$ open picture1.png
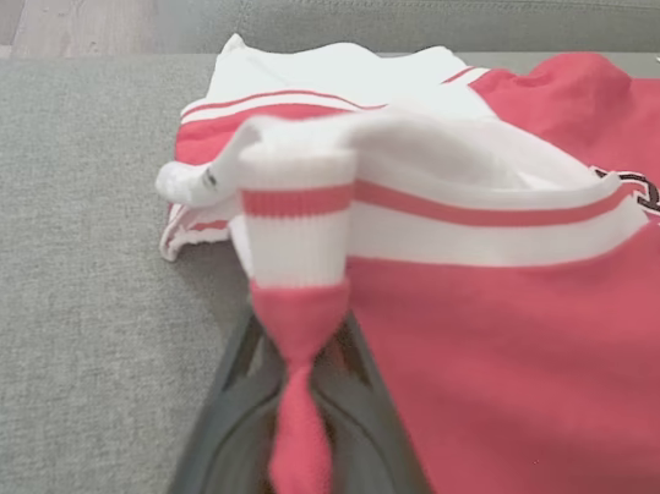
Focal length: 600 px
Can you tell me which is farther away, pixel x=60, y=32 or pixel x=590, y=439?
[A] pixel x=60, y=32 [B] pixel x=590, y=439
[A] pixel x=60, y=32
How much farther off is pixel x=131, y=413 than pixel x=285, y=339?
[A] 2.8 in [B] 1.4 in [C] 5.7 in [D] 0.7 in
[A] 2.8 in
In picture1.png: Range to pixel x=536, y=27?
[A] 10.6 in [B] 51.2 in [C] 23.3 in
[C] 23.3 in
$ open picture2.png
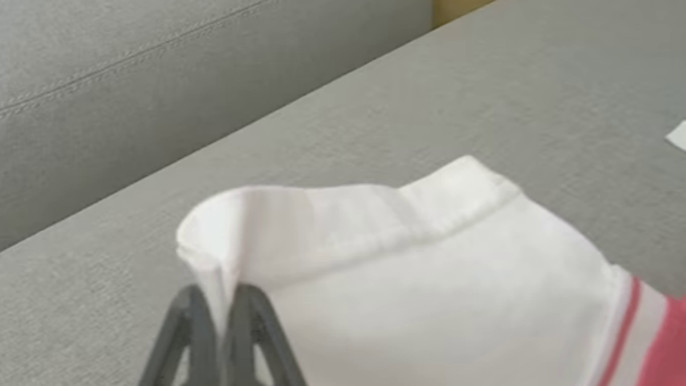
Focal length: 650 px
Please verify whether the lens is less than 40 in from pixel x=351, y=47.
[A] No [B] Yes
[B] Yes
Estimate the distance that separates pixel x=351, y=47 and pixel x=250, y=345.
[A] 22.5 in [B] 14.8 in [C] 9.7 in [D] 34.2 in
[A] 22.5 in
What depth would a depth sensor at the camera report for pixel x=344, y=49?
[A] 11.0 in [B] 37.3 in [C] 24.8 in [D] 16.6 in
[C] 24.8 in
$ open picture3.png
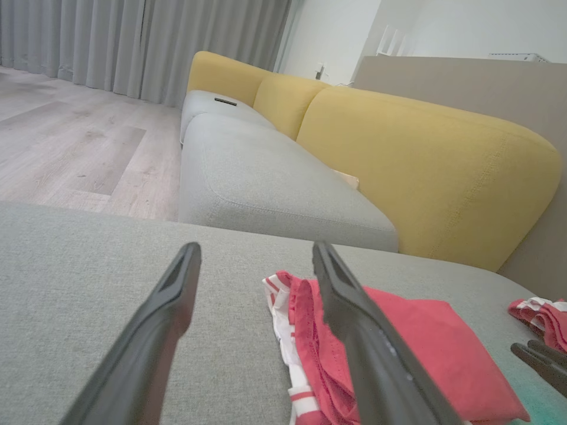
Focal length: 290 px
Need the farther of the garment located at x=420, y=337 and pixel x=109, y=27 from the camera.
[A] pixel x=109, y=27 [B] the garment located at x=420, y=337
[A] pixel x=109, y=27
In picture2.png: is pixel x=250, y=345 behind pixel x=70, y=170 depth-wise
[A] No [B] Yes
[A] No
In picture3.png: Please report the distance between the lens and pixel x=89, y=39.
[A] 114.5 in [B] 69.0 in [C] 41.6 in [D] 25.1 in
[A] 114.5 in
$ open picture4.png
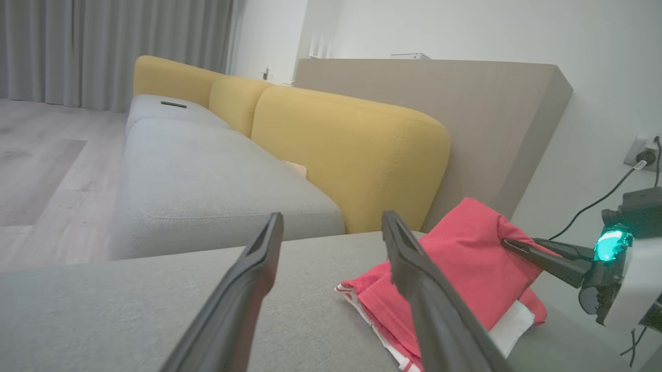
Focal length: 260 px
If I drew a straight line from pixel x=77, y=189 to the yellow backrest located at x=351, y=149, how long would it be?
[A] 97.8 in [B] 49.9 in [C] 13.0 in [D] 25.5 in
[B] 49.9 in
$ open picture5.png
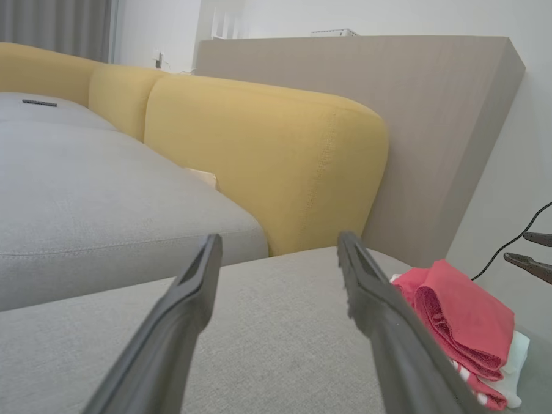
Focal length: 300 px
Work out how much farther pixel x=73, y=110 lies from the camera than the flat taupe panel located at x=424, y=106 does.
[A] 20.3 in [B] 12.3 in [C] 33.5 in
[C] 33.5 in
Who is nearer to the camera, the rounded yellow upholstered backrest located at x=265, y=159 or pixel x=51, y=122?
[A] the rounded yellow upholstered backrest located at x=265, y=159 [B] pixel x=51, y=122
[A] the rounded yellow upholstered backrest located at x=265, y=159
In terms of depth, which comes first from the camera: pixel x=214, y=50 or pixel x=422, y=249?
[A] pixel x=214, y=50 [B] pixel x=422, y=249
[B] pixel x=422, y=249
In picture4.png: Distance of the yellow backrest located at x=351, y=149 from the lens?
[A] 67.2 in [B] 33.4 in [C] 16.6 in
[B] 33.4 in
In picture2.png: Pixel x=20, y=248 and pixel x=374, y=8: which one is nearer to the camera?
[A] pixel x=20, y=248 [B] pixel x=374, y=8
[A] pixel x=20, y=248
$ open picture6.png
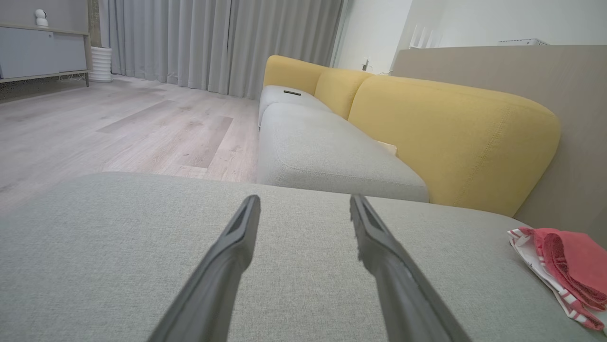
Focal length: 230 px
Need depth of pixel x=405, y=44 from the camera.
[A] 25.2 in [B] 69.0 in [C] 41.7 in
[B] 69.0 in
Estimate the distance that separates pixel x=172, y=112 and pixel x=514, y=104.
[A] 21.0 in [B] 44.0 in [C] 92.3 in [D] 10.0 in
[C] 92.3 in
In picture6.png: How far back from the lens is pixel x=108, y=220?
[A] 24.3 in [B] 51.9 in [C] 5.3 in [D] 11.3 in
[D] 11.3 in
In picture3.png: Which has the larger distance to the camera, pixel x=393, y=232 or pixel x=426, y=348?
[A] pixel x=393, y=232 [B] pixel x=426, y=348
[A] pixel x=393, y=232
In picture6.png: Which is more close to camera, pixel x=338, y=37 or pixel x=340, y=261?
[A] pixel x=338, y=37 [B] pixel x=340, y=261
[B] pixel x=340, y=261
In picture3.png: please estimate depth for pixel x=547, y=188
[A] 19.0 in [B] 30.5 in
[B] 30.5 in
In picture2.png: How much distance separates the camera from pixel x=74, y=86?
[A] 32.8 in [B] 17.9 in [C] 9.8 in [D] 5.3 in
[B] 17.9 in
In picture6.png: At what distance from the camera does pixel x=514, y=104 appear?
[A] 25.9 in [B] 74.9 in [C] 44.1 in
[A] 25.9 in
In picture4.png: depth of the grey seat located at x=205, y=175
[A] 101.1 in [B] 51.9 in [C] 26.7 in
[C] 26.7 in
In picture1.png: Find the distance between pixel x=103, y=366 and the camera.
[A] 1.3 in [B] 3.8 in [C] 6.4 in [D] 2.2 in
[C] 6.4 in
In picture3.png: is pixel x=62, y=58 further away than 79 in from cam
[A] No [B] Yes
[B] Yes
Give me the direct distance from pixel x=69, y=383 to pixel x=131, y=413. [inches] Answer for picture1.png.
0.8 in
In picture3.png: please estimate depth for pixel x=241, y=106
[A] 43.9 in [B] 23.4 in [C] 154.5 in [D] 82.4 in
[D] 82.4 in
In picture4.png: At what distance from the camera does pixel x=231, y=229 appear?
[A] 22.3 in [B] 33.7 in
[A] 22.3 in
